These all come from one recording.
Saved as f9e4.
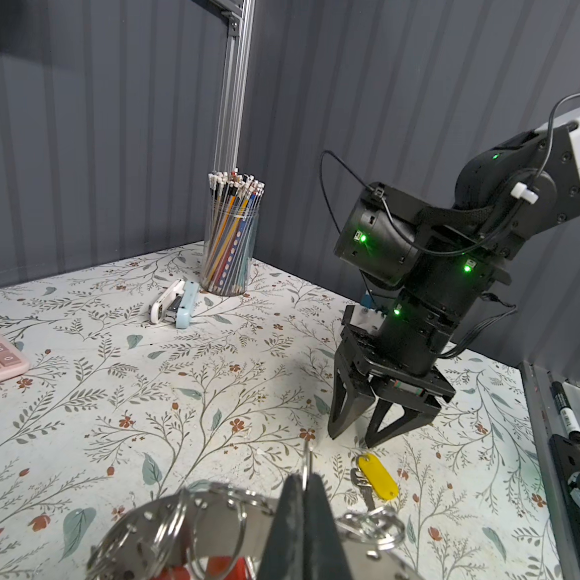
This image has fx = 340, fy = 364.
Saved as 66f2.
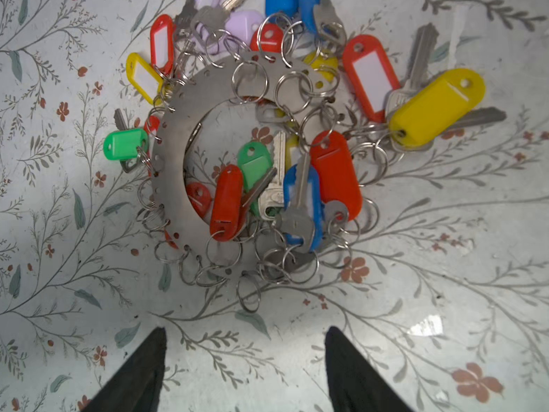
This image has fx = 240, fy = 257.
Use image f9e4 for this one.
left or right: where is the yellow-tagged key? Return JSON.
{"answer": "right"}
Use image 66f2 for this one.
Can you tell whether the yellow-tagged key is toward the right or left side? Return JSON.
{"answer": "right"}
